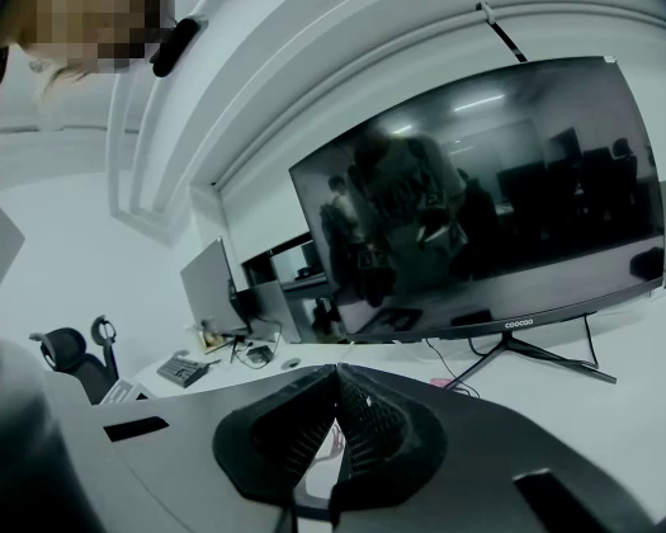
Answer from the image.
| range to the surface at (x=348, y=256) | 319 mm |
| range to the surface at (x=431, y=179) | 225 mm |
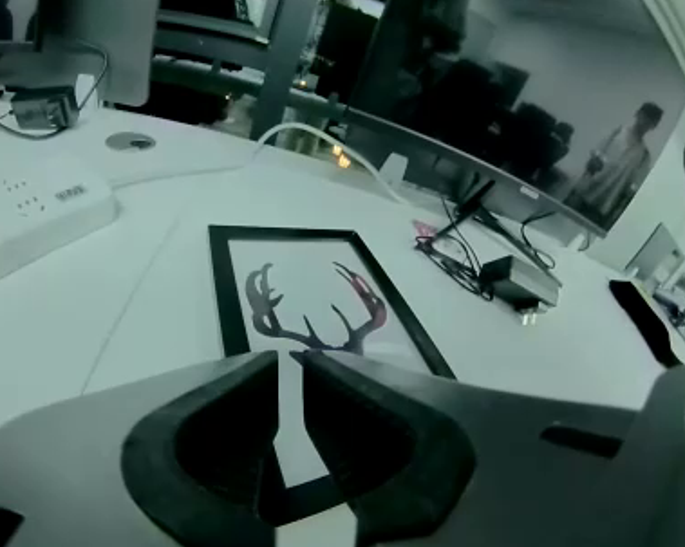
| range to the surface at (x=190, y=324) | 150 mm |
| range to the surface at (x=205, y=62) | 522 mm |
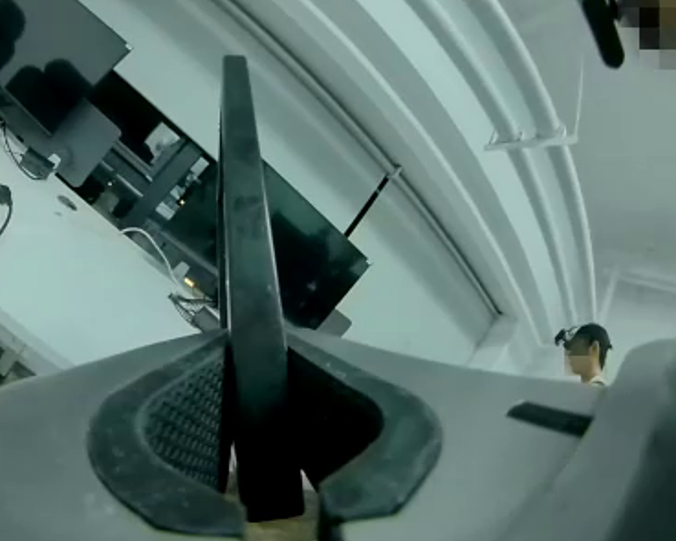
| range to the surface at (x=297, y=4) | 764 mm |
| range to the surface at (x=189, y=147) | 934 mm |
